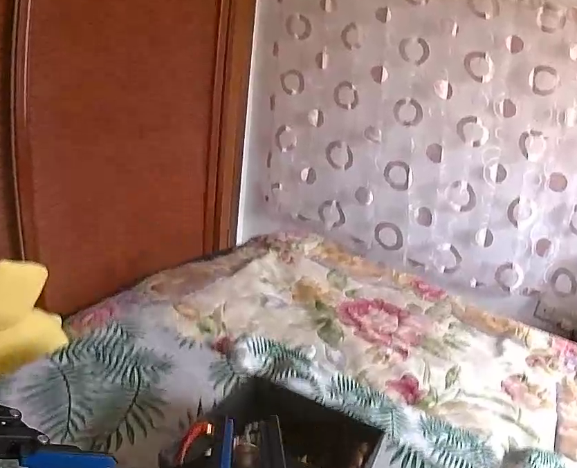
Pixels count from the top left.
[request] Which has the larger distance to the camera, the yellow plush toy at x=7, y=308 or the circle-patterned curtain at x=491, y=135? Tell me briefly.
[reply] The more distant is the circle-patterned curtain.
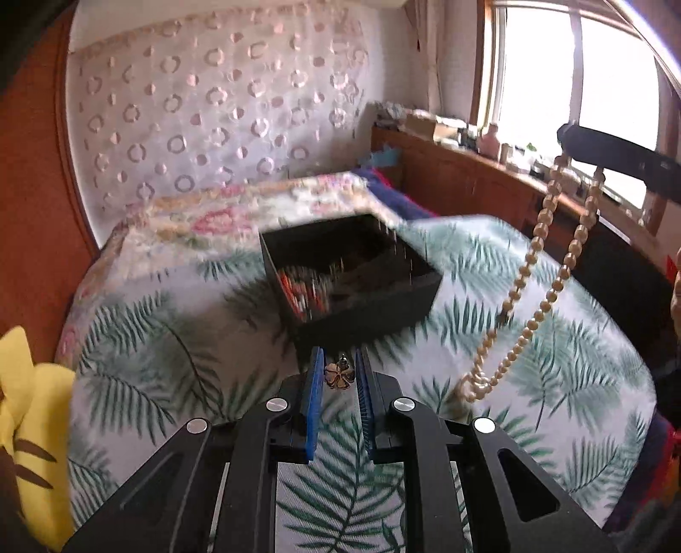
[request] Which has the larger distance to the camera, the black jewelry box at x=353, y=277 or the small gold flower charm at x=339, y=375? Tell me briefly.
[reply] The more distant is the black jewelry box.
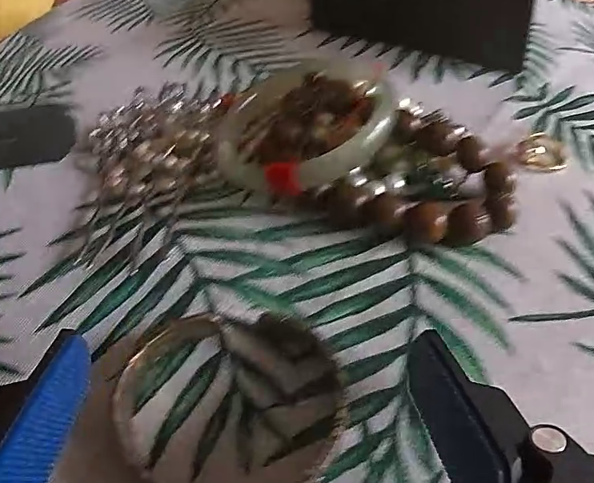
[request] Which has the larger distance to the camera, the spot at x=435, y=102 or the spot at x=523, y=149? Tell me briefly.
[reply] The more distant is the spot at x=435, y=102.
